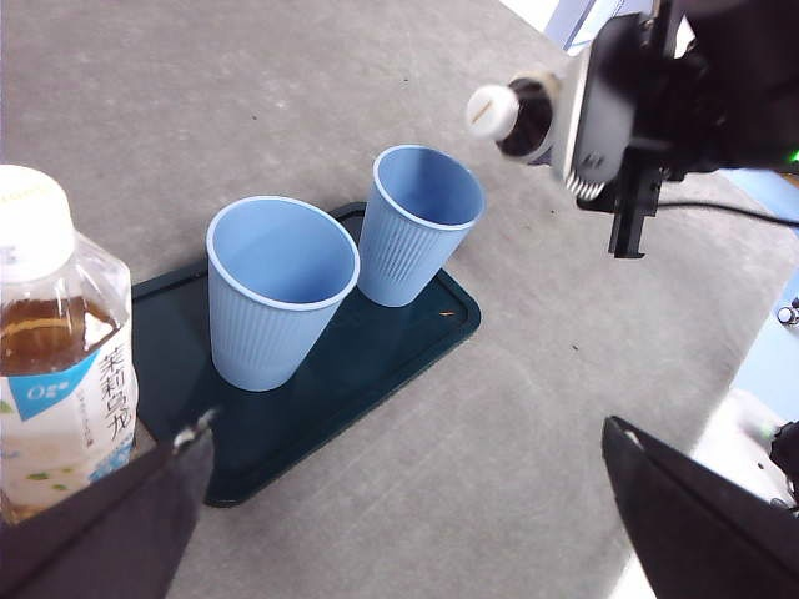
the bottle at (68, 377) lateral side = left
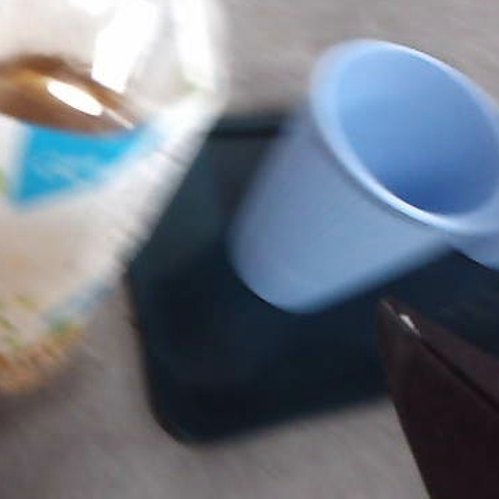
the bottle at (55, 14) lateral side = left
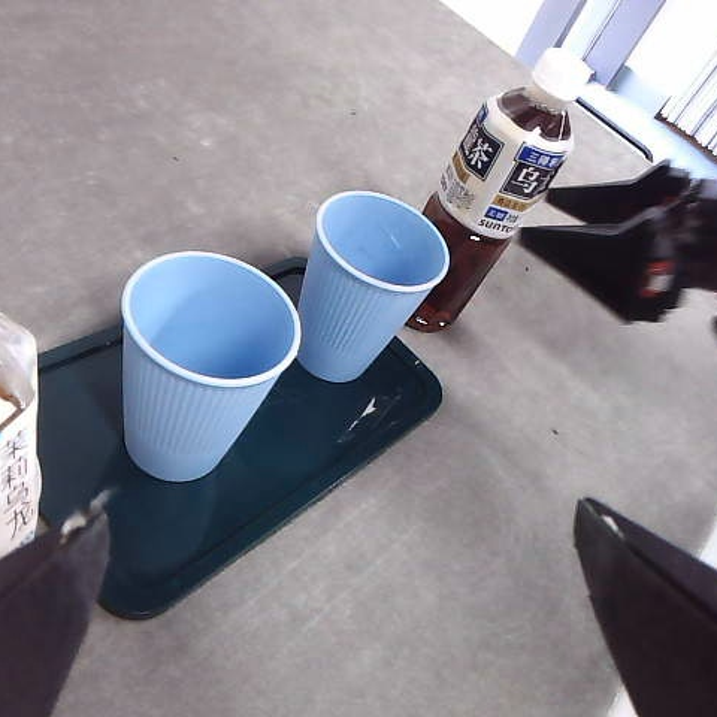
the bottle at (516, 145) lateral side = right
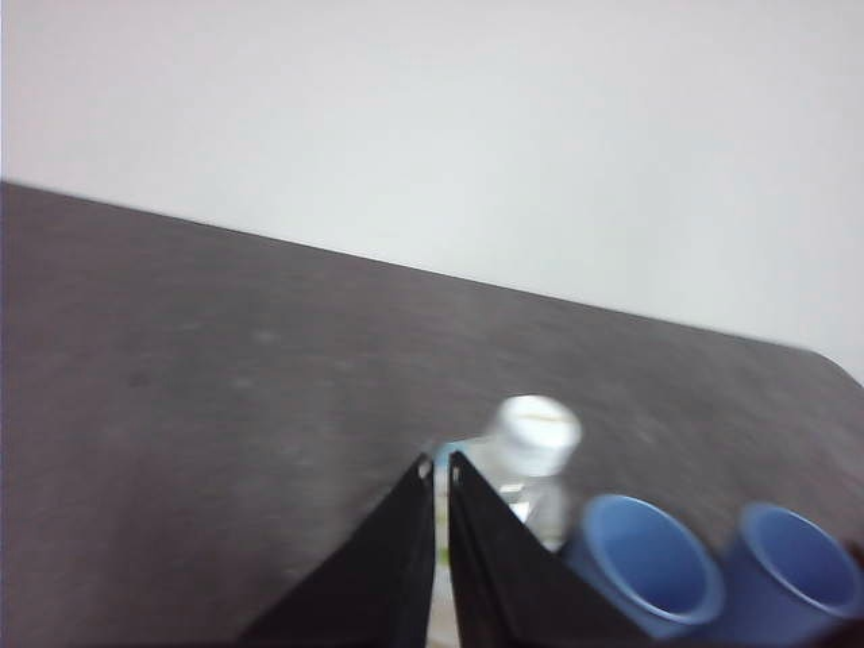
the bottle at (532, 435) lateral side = right
